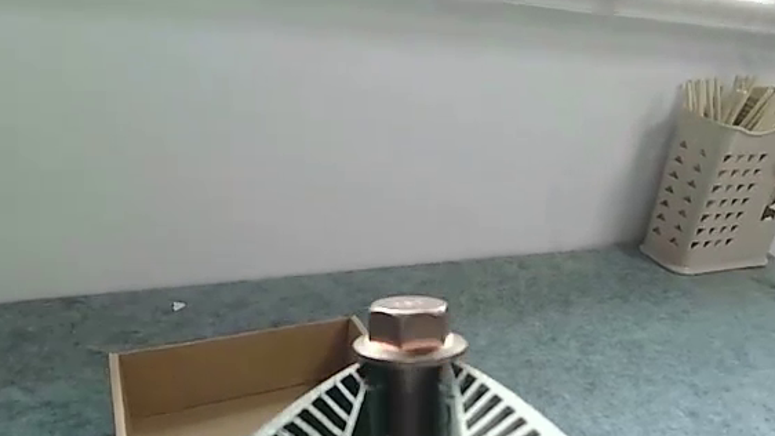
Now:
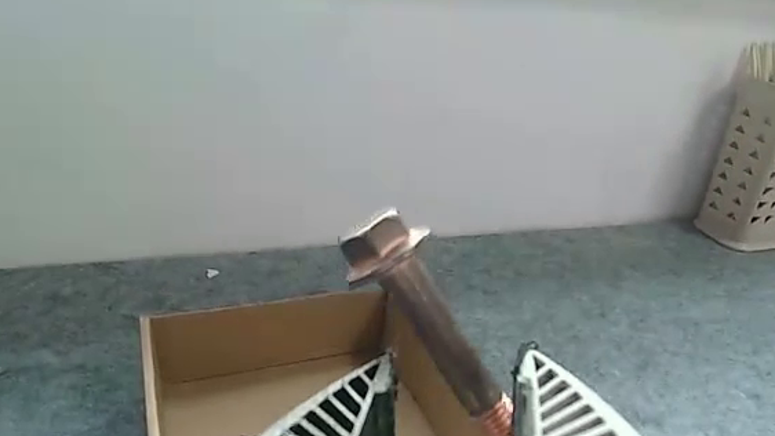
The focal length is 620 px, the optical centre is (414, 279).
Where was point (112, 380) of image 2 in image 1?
[80, 416]
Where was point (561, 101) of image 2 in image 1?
[512, 137]
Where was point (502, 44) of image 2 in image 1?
[455, 85]
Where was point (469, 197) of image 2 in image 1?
[427, 228]
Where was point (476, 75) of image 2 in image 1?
[431, 114]
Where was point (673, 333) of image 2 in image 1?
[619, 355]
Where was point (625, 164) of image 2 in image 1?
[573, 194]
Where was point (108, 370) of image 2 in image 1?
[75, 406]
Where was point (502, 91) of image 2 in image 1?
[456, 128]
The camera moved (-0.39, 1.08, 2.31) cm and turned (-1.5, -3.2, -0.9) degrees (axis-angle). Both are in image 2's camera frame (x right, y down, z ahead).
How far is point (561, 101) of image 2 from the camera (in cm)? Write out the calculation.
In image 1: (512, 137)
Lens distortion: small
Corrected for the turn = (512, 137) rotated by (1.5, 3.2, 0.9) degrees = (551, 120)
Parallax in y = 120 - 101 = 19 px
Pixels from centre = 120 - 279 = -159 px
Depth = (focal length × move down - pixels from centre × move ahead) / parallax = (620 × 1.08 - (-159) × 2.31) / 19 = (669.6 - (-367.29)) / 19 = 1036.89 / 19 = 54.6 cm
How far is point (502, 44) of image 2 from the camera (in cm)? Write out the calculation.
In image 1: (455, 85)
Lens distortion: small
Corrected for the turn = (455, 85) rotated by (1.5, 3.2, 0.9) degrees = (494, 67)
Parallax in y = 67 - 44 = 23 px
Pixels from centre = 67 - 279 = -212 px
Depth = (focal length × move down - pixels from centre × move ahead) / parallax = (620 × 1.08 - (-212) × 2.31) / 23 = (669.6 - (-489.72)) / 23 = 1159.32 / 23 = 50.4 cm
